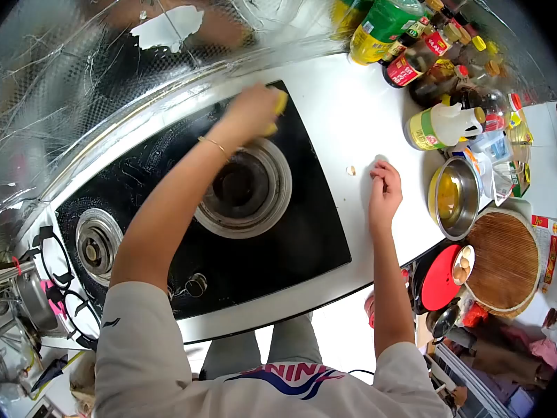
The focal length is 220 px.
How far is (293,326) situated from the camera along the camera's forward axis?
2.206ft

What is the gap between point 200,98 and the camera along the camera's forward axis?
393 millimetres

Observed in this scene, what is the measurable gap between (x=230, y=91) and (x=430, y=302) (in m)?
1.010

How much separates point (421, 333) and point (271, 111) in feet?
6.606

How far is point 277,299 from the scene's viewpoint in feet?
1.425

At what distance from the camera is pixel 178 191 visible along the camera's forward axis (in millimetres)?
226

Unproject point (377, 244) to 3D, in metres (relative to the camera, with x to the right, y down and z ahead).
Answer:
(0.196, 0.067, 0.387)

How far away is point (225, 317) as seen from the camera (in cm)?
42.9

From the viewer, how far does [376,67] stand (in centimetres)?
40.5

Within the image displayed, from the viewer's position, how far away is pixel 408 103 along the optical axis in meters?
0.421

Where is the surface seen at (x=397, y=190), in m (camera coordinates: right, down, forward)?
(0.238, -0.039, 0.379)

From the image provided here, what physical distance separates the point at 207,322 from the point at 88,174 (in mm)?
506

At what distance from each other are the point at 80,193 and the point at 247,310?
53.2 centimetres

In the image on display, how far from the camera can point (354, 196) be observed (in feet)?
1.411

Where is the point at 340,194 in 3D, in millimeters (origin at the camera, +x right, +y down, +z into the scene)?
(127, -30, 426)

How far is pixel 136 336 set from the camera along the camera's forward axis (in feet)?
0.455

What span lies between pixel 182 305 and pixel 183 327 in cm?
5.9
